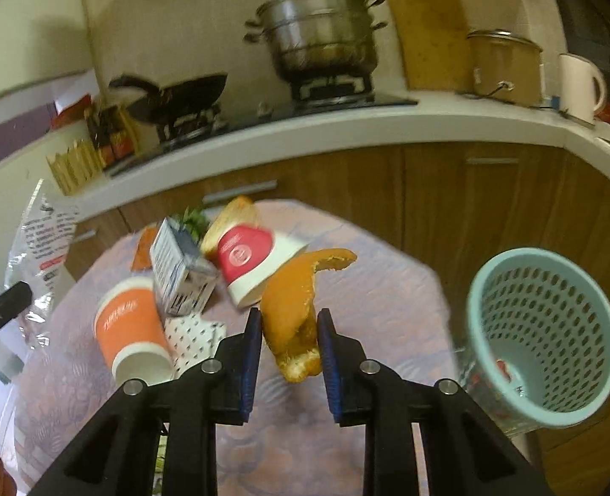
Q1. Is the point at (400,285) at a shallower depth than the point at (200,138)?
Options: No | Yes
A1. Yes

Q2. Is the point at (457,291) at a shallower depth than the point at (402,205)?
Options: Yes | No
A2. No

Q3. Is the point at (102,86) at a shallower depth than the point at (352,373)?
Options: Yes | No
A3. No

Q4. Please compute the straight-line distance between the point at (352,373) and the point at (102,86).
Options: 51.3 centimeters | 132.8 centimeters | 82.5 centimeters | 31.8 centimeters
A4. 132.8 centimeters

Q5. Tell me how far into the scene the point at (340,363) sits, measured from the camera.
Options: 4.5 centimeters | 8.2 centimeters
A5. 8.2 centimeters

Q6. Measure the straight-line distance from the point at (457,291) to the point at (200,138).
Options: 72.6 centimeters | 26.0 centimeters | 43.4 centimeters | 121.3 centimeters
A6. 72.6 centimeters

